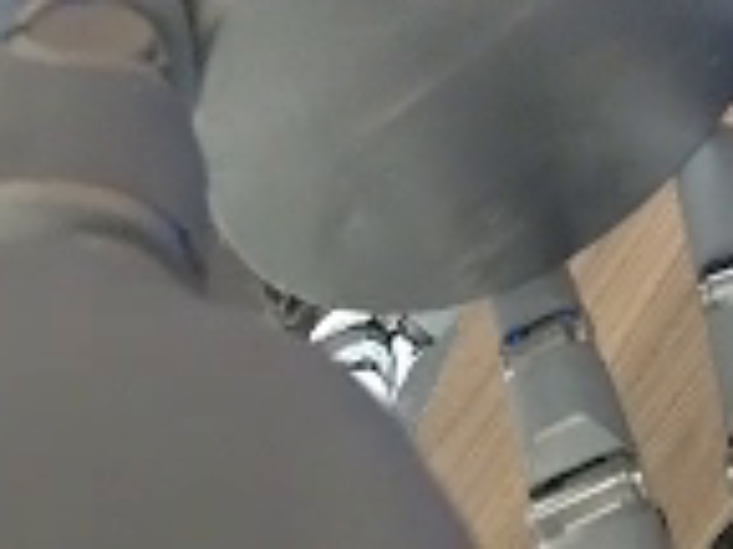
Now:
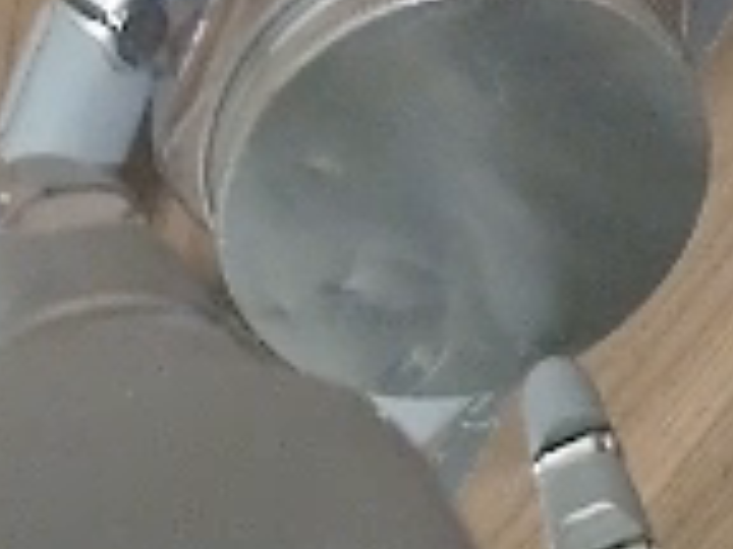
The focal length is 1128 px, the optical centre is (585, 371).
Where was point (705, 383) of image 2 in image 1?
hidden
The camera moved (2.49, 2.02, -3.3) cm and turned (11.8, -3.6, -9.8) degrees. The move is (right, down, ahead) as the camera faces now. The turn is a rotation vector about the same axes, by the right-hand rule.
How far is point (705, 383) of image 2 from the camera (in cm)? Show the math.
Match in image 1: hidden, so can't triangulate
Depth ≈ 39.5 cm
